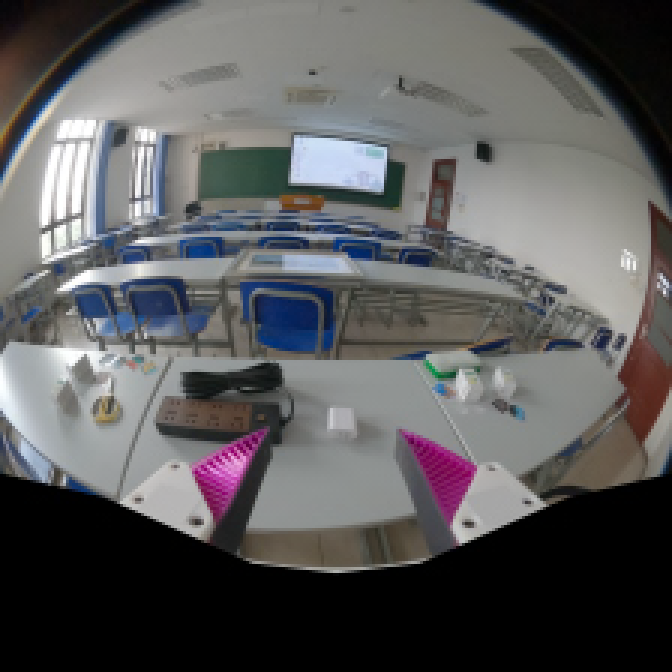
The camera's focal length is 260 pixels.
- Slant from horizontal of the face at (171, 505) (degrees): 26
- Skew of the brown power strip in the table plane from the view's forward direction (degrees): 78
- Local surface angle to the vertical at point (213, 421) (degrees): 89
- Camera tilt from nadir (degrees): 60
